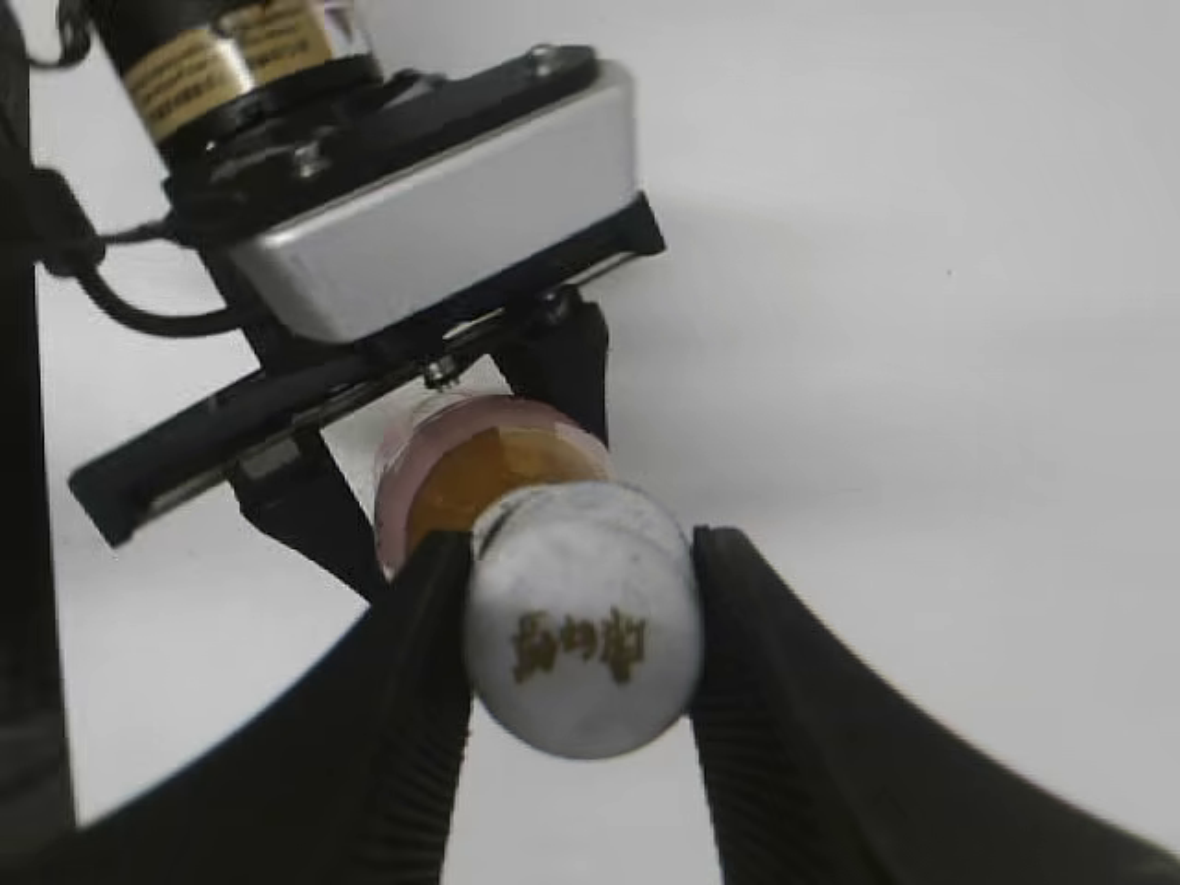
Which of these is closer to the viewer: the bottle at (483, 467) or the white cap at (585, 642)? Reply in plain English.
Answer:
Of the bottle at (483, 467) and the white cap at (585, 642), nearest the camera position is the white cap.
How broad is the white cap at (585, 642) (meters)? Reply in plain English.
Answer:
A grasp on the white cap at (585, 642) requires a jaw opening of about 0.026m.
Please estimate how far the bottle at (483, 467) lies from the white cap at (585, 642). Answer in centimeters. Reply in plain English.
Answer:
The direct distance between the bottle at (483, 467) and the white cap at (585, 642) works out to 9.5cm.
